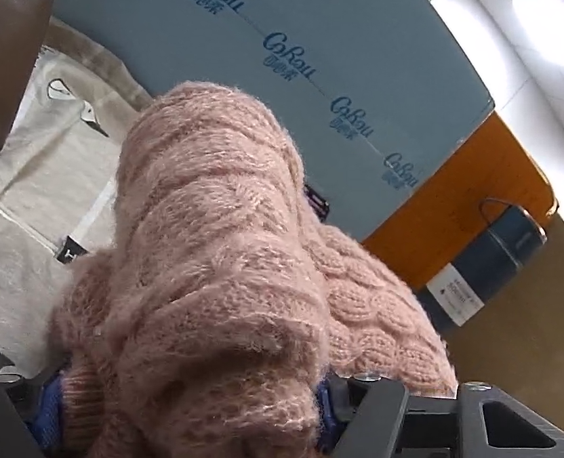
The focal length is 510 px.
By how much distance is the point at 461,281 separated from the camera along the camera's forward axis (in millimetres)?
529

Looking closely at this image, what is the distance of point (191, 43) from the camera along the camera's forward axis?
0.365 metres

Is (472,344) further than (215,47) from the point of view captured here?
Yes

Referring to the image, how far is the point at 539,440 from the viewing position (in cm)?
7.7

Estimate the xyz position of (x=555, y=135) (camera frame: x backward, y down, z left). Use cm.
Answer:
(-425.0, -85.7, -262.5)

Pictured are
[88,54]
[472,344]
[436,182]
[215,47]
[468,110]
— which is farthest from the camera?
[472,344]

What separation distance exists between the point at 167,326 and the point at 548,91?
473.5 cm

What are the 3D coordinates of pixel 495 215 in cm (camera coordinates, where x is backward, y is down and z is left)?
(-55.2, -1.6, -25.0)

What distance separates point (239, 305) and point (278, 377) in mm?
16

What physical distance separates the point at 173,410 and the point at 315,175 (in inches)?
15.00

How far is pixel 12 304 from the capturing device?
0.479 ft

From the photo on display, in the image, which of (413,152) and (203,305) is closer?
(203,305)

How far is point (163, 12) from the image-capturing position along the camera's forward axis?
1.132 feet

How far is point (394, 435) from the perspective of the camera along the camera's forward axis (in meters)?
0.081

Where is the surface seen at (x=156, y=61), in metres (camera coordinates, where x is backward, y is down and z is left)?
(-0.363, -0.128, 0.092)

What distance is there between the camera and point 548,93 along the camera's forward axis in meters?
4.005

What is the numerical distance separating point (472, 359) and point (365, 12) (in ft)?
1.585

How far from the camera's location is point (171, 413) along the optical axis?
0.311ft

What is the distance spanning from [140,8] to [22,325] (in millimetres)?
275

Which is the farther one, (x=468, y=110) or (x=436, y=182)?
(x=436, y=182)

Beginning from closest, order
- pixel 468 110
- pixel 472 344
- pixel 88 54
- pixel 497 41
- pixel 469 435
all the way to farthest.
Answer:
pixel 469 435
pixel 88 54
pixel 468 110
pixel 472 344
pixel 497 41

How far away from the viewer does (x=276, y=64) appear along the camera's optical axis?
397mm

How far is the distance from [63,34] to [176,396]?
1.021 ft
